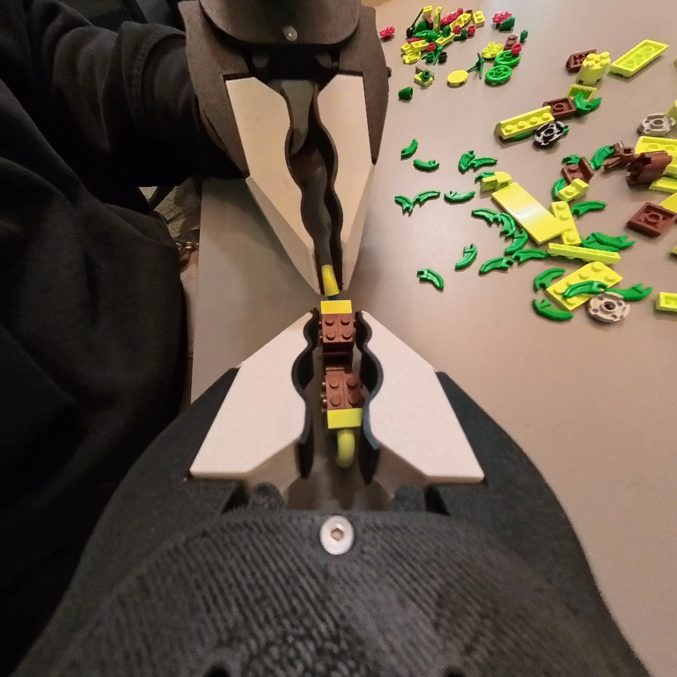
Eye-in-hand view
spatial distance pixel (543, 391) to pixel (264, 98) (centimetres) ... 19.2
pixel (1, 281) range from camera (centimetres) ... 14.5
pixel (543, 391) depth value (centimetres) ... 14.0
spatial distance pixel (1, 281) to pixel (423, 139) (centimetres) ... 28.2
camera range to pixel (36, 476) (centimetres) ... 13.8
farther item, pixel (274, 266) vs pixel (337, 12) ... pixel (274, 266)
pixel (423, 139) depth (from camera) (centimetres) ... 22.4
line length pixel (337, 12) to pixel (36, 476) (centimetres) ... 26.0
